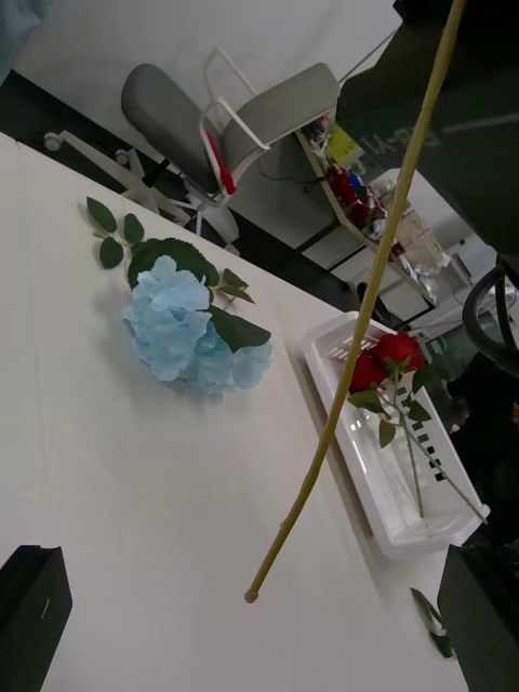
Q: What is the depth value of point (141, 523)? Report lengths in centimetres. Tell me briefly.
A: Point (141, 523) has a depth from the camera of 34.4 centimetres.
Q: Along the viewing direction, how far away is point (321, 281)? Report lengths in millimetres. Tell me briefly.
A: Point (321, 281) appears at a camera distance of 3608 millimetres.
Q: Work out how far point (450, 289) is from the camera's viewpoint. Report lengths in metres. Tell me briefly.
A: The camera sees point (450, 289) at a depth of 4.081 metres.
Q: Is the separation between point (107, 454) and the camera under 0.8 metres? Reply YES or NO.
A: YES.
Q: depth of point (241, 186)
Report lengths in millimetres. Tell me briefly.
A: From the lens, point (241, 186) is about 2627 millimetres away.
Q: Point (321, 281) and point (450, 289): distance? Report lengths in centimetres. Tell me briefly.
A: The actual distance between point (321, 281) and point (450, 289) is close to 140.0 centimetres.
